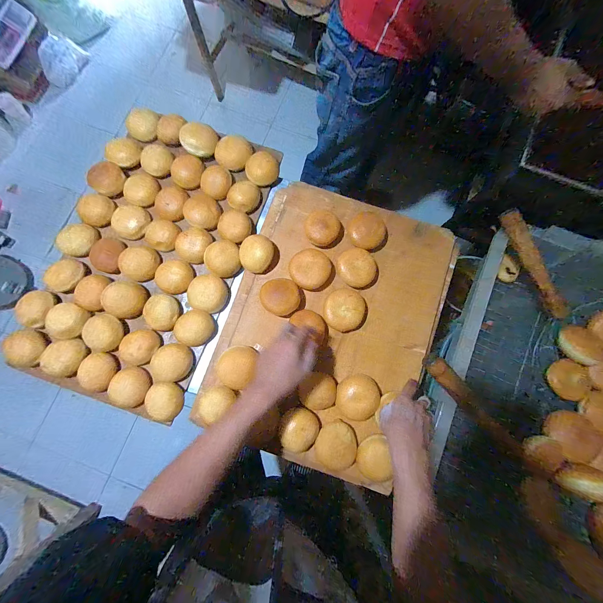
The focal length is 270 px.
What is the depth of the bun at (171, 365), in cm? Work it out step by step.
Endpoints: (149, 362), (194, 362)
True size ~ 9.8 cm
Apparent size = 194 - 149 = 45 px
Distance from the camera = focal length * true size / apparent size = 270 * 9.8 / 45 = 58.8 cm
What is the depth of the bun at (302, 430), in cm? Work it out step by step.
Endpoints: (299, 407), (299, 453)
True size ~ 9.3 cm
Apparent size = 453 - 407 = 46 px
Distance from the camera = focal length * true size / apparent size = 270 * 9.3 / 46 = 54.6 cm
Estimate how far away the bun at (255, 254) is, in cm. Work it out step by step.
Endpoints: (257, 234), (257, 274)
True size ~ 9.2 cm
Apparent size = 274 - 234 = 40 px
Distance from the camera = focal length * true size / apparent size = 270 * 9.2 / 40 = 62.1 cm
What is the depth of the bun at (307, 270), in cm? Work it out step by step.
Endpoints: (288, 270), (332, 270)
True size ~ 10.1 cm
Apparent size = 332 - 288 = 44 px
Distance from the camera = focal length * true size / apparent size = 270 * 10.1 / 44 = 62.0 cm
